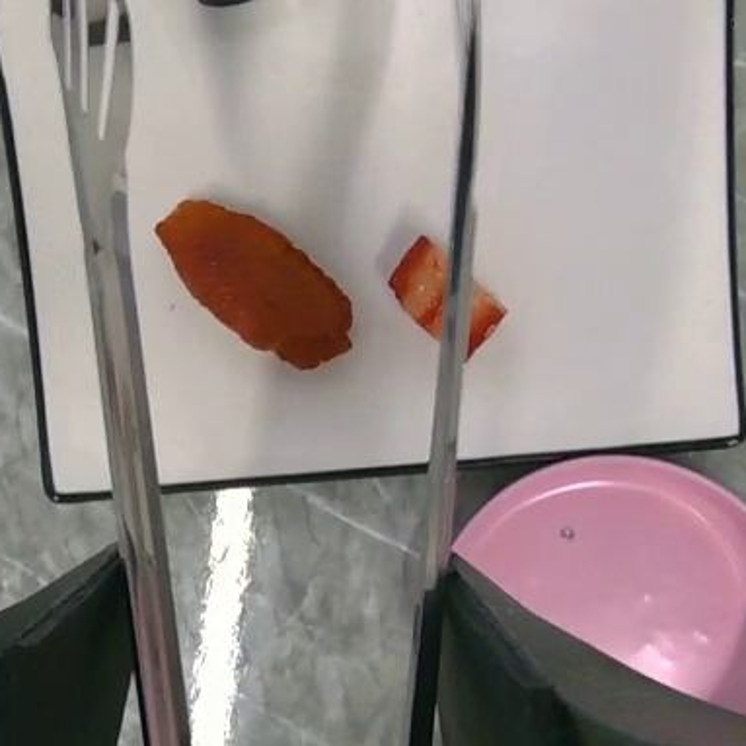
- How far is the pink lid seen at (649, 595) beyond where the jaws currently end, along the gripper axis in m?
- 0.049 m
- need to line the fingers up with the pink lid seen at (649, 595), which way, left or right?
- right
